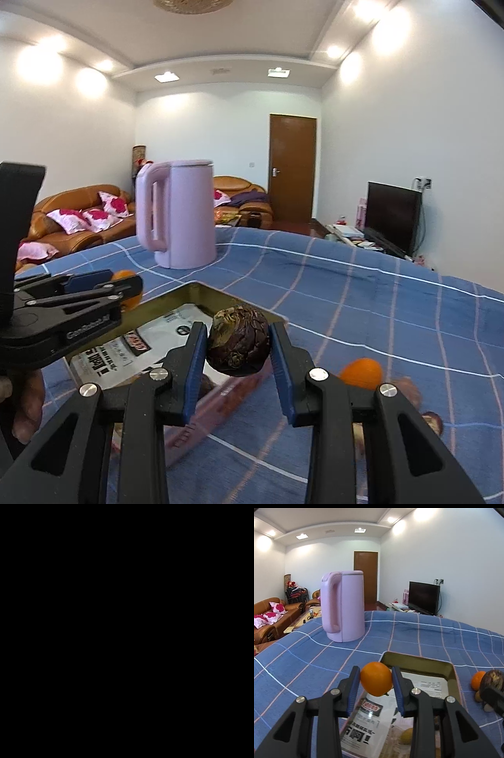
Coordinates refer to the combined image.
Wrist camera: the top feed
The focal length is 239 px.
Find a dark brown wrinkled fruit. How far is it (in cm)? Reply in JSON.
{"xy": [239, 345], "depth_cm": 10.3}
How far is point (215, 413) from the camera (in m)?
0.159
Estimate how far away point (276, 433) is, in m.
0.159
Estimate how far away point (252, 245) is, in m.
0.501
